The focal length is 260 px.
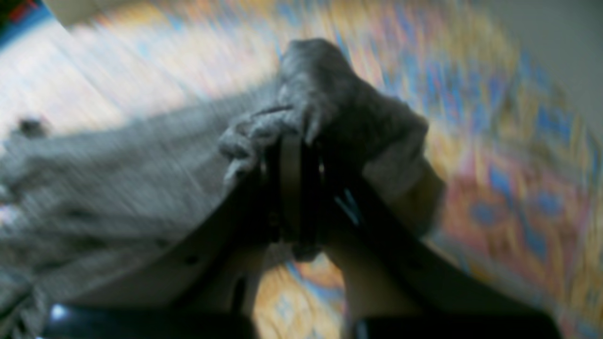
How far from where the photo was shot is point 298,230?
10.1 centimetres

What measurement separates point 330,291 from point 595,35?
0.38 m

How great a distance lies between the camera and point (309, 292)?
0.18 m

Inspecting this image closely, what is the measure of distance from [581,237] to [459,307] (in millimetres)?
199

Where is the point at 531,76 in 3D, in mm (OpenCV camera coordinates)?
(223, -90, 248)

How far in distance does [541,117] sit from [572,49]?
110 millimetres

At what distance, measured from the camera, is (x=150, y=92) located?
0.36 meters

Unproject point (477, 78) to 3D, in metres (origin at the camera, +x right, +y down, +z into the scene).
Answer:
(0.178, -0.092, 0.260)

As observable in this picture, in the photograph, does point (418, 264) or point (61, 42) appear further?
point (61, 42)

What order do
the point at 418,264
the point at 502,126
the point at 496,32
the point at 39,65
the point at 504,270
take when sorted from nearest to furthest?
the point at 418,264, the point at 504,270, the point at 502,126, the point at 496,32, the point at 39,65

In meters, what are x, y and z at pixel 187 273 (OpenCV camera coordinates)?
(-0.023, 0.021, 0.052)

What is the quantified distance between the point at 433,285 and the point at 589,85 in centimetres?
31.3

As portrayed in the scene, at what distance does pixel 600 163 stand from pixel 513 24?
0.649 ft

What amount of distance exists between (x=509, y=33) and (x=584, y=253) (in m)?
0.25

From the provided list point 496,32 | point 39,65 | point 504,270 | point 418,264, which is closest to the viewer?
point 418,264

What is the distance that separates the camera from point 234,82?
1.102ft

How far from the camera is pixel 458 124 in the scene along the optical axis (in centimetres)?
23.3

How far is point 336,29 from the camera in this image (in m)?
0.36

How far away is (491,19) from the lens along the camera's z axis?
30.9cm

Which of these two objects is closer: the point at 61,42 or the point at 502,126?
the point at 502,126

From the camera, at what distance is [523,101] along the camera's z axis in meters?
0.23

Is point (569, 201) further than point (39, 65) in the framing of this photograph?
No

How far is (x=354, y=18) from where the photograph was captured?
1.207 feet
